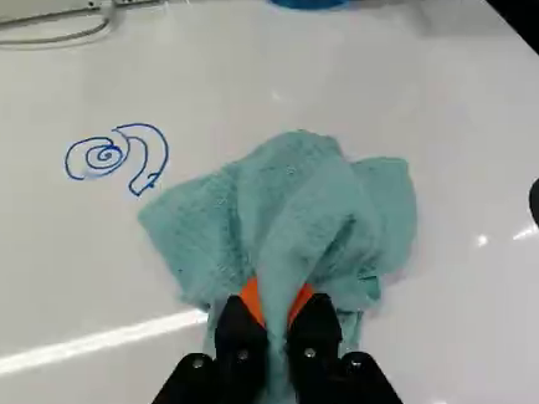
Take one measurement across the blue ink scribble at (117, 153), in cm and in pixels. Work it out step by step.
Real size ≈ 8.6 cm
Edge pixels: (74, 142), (166, 166)
Apparent size = √((166 - 74)² + (166 - 142)²) = 95 px
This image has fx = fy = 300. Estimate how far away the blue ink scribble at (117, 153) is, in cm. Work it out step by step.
Depth = focal length × real size / apparent size = 300 × 8.6 / 95 = 27.2 cm
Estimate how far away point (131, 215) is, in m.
0.233
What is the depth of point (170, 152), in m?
0.260
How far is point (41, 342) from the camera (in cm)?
19.1
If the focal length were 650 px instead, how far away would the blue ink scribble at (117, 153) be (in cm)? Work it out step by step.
Depth = focal length × real size / apparent size = 650 × 8.6 / 95 = 58.8 cm
